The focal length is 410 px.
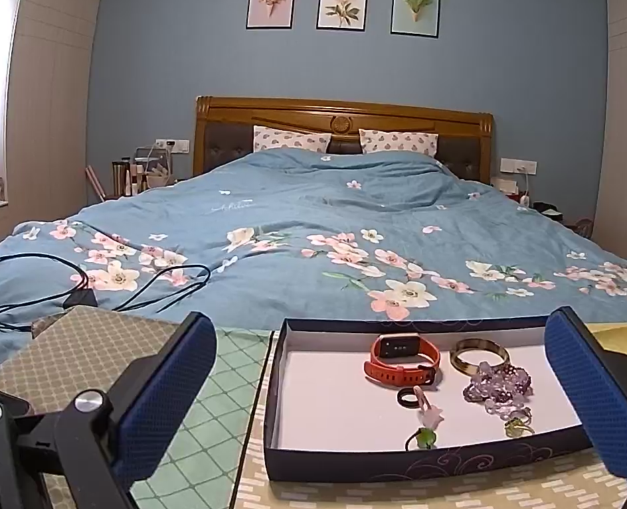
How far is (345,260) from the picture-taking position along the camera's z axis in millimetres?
804

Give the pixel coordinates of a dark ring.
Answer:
(407,397)

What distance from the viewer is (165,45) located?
2.359 metres

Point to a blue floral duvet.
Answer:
(309, 248)

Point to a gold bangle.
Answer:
[479, 358]

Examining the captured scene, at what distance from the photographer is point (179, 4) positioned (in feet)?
7.446

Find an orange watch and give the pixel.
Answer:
(400,359)

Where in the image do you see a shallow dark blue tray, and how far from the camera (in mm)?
(409, 464), 237 mm

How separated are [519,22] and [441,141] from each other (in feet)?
3.276

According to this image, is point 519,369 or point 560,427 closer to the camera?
point 560,427

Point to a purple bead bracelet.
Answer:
(499, 387)

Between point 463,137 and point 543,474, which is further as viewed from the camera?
point 463,137

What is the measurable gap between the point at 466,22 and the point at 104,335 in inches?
100.71

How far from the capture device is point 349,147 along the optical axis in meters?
2.268

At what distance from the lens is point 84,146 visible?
260.2cm

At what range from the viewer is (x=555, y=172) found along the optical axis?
2.316m

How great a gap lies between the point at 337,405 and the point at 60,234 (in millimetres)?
946

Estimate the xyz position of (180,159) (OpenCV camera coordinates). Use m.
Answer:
(-0.888, -0.594, 2.553)

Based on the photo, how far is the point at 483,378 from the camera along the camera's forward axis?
33.7 cm

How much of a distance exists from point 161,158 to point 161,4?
42.00 inches

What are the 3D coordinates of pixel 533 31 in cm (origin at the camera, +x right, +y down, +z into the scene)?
(138.5, -141.7, 205.7)

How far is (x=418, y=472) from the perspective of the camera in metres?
0.241

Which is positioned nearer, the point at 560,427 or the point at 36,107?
the point at 560,427
